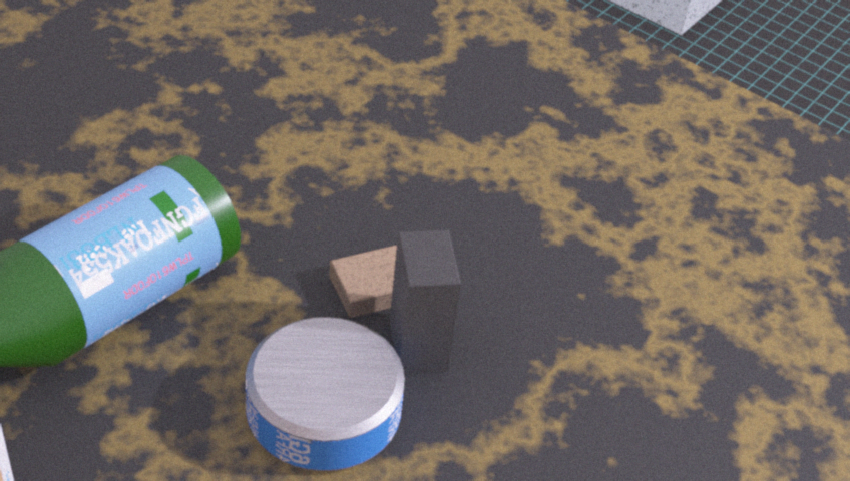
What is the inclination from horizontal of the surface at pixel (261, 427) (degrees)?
90 deg.

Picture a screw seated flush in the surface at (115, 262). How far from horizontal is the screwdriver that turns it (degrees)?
47 deg.

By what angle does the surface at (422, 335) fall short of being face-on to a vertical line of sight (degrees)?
90 deg.

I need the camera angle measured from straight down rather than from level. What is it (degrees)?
46 deg.

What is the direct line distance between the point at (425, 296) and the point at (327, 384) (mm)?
70 mm.

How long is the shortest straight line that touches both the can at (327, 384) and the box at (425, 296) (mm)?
8 mm.

